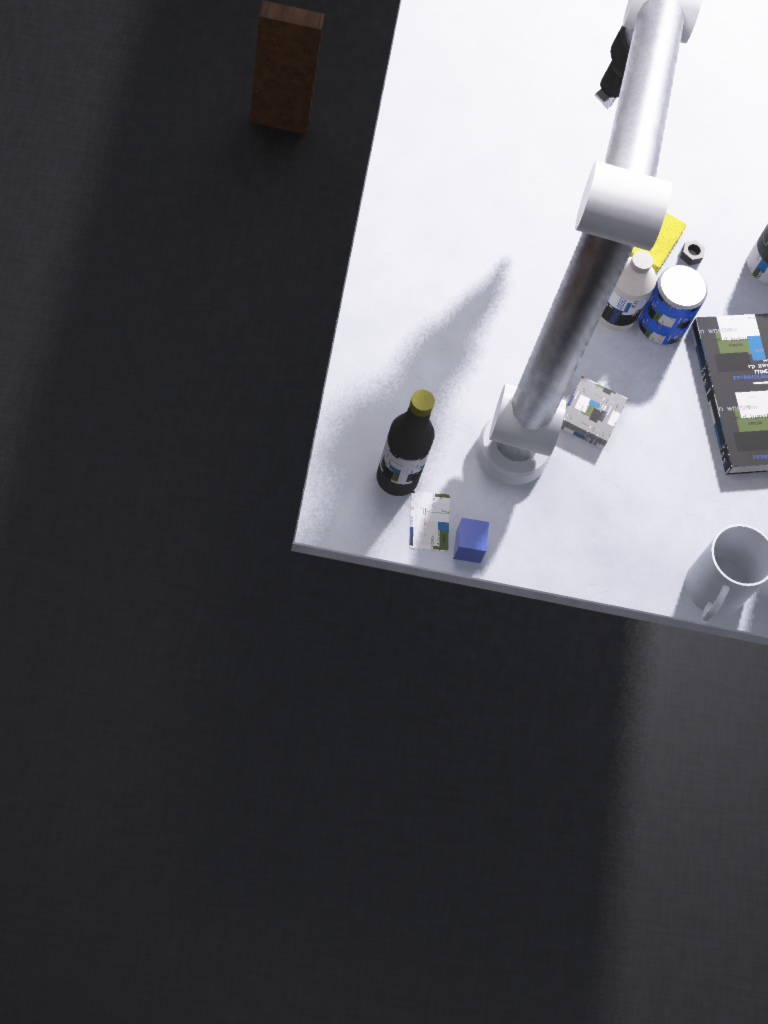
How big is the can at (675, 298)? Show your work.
Actual span ≈ 12.0 cm
Edges: (652, 340), (692, 269)
Span in pixels = √((692 - 652)² + (340 - 269)²) = 81 px
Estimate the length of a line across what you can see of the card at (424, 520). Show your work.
Actual span ≈ 5.3 cm
Edges: (410, 520), (448, 521)
Span in pixels = √((448 - 410)² + (521 - 520)²) = 38 px
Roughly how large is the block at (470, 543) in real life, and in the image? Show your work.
Actual span ≈ 5.5 cm
Edges: (468, 560), (474, 520)
Span in pixels = √((474 - 468)² + (560 - 520)²) = 40 px
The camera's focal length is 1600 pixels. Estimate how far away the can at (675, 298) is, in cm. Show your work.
Depth = focal length · actual span / span in pixels = 1600 · 12.0 / 81 = 237.0 cm
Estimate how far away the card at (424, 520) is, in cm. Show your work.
Depth = focal length · actual span / span in pixels = 1600 · 5.3 / 38 = 223.2 cm
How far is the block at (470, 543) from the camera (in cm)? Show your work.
Depth = focal length · actual span / span in pixels = 1600 · 5.5 / 40 = 220.0 cm
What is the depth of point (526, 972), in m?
2.907
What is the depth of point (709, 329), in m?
2.369
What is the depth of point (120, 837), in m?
2.908
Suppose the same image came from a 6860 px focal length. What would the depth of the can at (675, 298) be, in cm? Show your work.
Depth = focal length · actual span / span in pixels = 6860 · 12.0 / 81 = 1016.3 cm
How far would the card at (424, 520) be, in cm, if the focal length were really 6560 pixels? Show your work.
Depth = focal length · actual span / span in pixels = 6560 · 5.3 / 38 = 914.9 cm
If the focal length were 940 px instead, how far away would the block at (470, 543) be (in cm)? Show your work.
Depth = focal length · actual span / span in pixels = 940 · 5.5 / 40 = 129.2 cm
